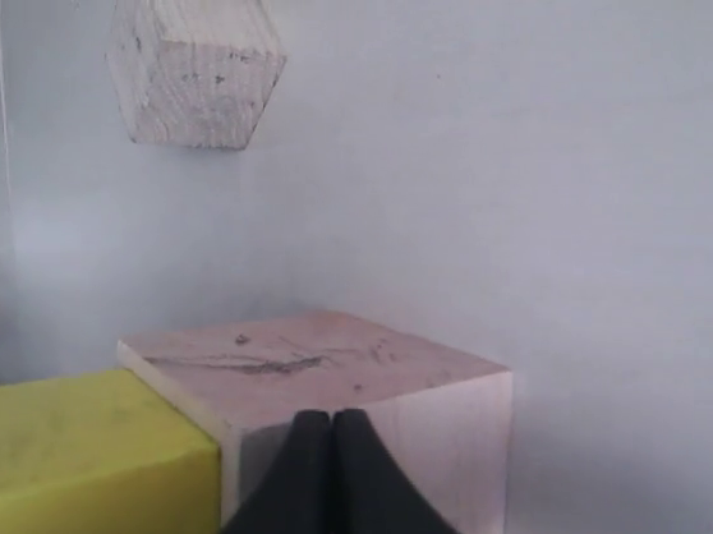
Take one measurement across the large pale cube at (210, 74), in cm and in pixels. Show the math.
Actual size ≈ 7.1 cm
Edge pixels: (111, 74), (280, 74)
Size in the image = 280 - 111 = 169 px
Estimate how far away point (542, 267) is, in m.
0.16
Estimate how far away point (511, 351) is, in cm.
16.5
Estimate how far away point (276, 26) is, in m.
0.26
